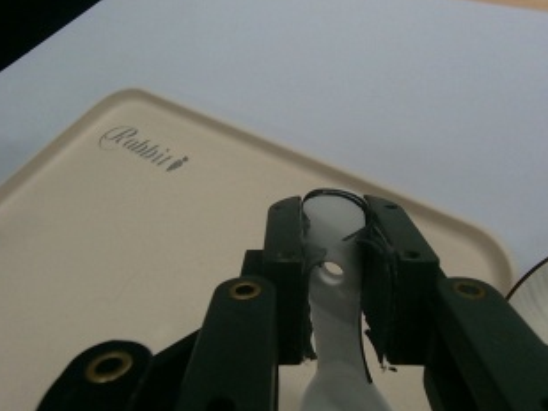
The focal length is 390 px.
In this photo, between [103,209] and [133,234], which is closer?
[133,234]

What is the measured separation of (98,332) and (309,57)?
28.4 centimetres

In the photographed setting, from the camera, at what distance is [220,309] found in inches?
2.62

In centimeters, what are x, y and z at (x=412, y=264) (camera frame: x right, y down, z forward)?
(2.7, 1.2, 7.5)

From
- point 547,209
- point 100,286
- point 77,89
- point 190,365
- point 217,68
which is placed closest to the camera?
point 190,365

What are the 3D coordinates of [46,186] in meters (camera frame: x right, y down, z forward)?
(-0.195, -0.016, 0.344)

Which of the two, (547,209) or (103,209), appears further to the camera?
(103,209)

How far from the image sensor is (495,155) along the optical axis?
0.252 metres

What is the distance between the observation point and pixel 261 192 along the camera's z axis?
28.1 centimetres

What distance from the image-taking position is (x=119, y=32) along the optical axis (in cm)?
47.2

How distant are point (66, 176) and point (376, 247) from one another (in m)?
0.330

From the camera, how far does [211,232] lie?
0.273 m

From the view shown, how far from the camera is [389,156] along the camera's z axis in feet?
0.900

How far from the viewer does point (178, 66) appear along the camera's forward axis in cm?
40.3

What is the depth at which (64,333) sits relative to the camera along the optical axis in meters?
0.258

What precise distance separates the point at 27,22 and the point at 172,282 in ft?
1.627

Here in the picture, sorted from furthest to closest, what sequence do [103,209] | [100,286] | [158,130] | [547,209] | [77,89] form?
[77,89]
[158,130]
[103,209]
[100,286]
[547,209]

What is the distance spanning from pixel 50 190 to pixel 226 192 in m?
0.164

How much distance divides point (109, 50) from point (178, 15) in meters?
0.090

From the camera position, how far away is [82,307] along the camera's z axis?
266 millimetres

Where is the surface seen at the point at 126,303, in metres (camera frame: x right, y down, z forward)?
(-0.096, 0.065, 0.259)

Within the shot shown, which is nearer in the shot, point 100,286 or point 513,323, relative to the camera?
point 513,323

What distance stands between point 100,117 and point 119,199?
0.111 meters
